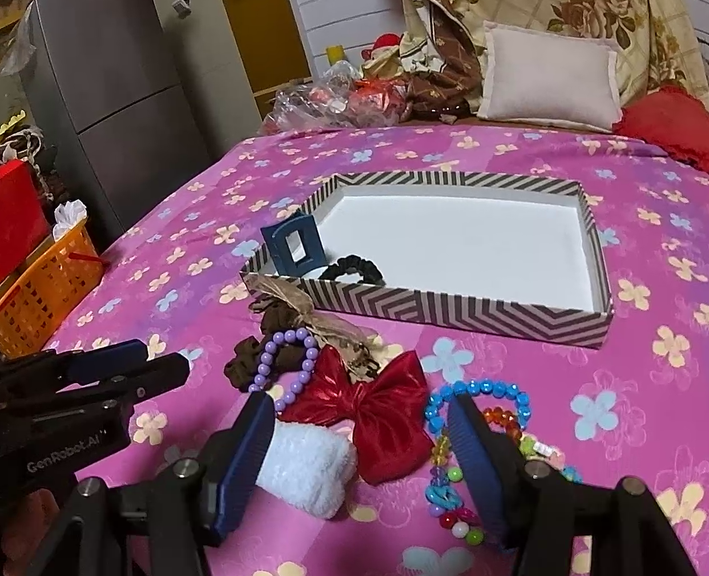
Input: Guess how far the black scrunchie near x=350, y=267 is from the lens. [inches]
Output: 13.6 in.
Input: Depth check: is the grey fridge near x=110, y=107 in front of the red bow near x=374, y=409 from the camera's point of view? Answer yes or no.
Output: No.
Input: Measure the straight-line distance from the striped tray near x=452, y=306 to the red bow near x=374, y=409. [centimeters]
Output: 9.4 cm.
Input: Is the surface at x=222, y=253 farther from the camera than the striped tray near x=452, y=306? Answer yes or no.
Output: Yes.
